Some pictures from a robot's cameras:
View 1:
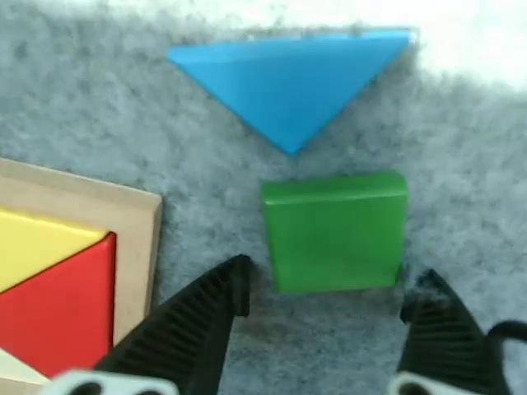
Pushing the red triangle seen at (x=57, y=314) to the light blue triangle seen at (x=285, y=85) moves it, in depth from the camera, closer
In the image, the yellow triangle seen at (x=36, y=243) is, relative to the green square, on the left.
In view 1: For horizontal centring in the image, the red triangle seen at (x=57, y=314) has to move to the right.
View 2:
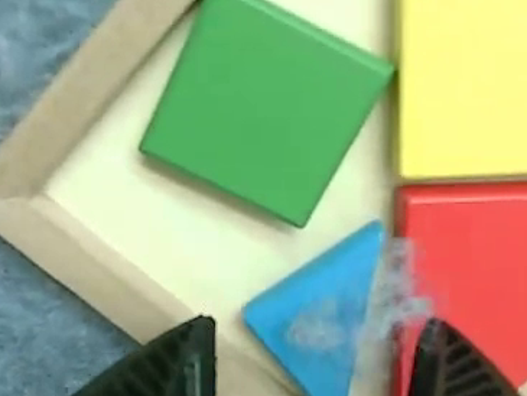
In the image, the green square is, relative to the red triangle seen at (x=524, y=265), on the left.
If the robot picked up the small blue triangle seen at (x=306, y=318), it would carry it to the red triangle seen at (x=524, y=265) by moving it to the right in the frame.
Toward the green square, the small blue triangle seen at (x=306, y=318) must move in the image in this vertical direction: up.
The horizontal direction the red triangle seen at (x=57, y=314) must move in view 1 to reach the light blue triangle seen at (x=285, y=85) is right.
